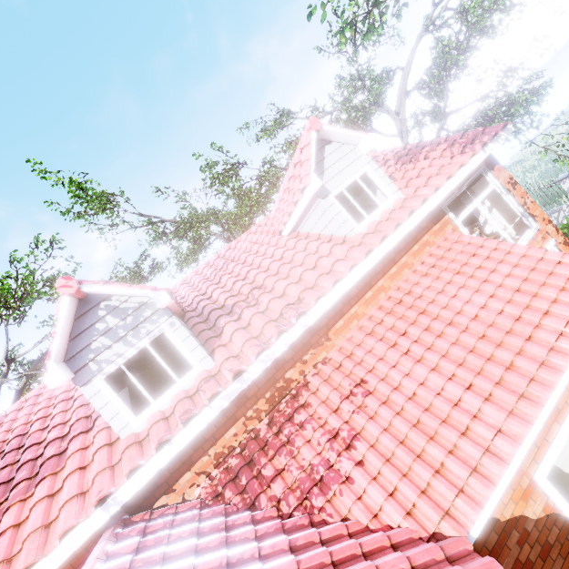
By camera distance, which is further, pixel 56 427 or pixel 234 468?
pixel 56 427

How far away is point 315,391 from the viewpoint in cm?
559

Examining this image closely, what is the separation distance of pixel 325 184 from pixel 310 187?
589 mm

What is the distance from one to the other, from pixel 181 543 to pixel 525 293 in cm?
690

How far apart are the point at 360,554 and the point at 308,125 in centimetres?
759

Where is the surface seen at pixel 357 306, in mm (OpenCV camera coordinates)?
(1610, 483, 6428)

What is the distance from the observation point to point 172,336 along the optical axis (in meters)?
5.45

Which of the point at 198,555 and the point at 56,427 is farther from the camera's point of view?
the point at 56,427

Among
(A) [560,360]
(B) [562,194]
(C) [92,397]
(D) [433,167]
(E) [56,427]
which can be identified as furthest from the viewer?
(B) [562,194]

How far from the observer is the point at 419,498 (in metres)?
3.83

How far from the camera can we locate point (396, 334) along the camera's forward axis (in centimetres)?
575

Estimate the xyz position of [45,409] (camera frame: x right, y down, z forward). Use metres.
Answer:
(-5.95, 3.11, 7.28)

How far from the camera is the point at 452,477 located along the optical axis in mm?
3903

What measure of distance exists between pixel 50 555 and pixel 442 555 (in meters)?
5.03

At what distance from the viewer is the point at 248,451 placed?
5.20 metres

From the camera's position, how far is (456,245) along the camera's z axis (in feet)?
22.7

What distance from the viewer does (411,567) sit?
3.10m

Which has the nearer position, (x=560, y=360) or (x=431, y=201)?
(x=560, y=360)

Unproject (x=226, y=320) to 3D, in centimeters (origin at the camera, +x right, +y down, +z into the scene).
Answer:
(-128, 80, 640)

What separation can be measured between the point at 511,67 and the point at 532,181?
20081 mm

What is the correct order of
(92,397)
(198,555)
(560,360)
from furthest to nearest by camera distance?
(92,397), (560,360), (198,555)

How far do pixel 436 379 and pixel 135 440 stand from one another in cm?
509

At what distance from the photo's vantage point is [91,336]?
5.15m
